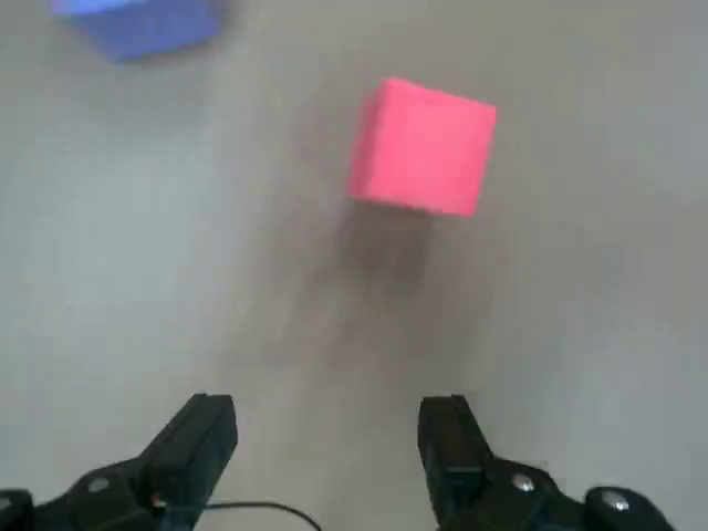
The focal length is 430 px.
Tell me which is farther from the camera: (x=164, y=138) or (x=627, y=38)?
(x=627, y=38)

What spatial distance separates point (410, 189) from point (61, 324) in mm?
217

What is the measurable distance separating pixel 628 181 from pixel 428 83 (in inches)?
7.08

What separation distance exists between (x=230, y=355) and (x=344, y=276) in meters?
0.090

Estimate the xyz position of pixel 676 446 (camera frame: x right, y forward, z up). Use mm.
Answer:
(291, 387, -161)

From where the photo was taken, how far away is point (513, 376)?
33.2cm

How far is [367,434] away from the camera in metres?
0.308

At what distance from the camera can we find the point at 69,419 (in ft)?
0.844

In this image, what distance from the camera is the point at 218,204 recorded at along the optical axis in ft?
0.856

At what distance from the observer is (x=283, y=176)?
268 mm

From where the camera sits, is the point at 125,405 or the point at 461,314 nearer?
the point at 125,405

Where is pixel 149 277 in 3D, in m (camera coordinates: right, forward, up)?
(-0.125, 0.257, -0.004)

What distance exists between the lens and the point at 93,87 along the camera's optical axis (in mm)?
236

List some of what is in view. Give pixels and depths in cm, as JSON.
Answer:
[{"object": "red cube", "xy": [423, 145], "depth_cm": 22.7}, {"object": "purple-blue cube", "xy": [138, 24], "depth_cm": 20.5}]

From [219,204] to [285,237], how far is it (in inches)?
1.77

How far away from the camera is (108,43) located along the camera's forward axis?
21.6cm

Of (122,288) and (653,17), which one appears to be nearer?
(122,288)

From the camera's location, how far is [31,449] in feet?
0.835
